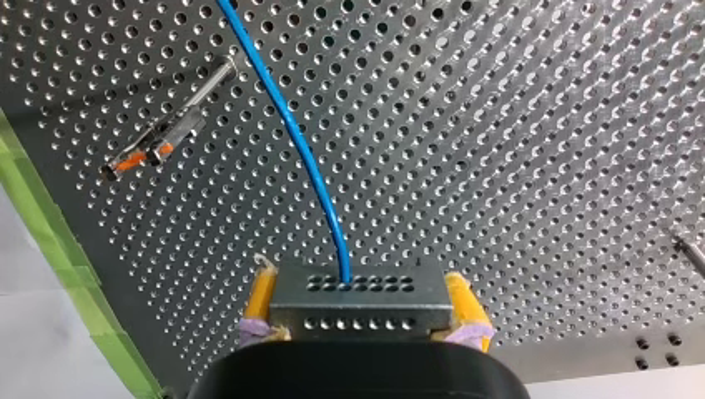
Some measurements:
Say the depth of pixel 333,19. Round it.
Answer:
0.36 metres
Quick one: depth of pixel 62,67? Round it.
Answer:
0.39 metres
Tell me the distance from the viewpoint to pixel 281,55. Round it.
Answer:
0.38 metres
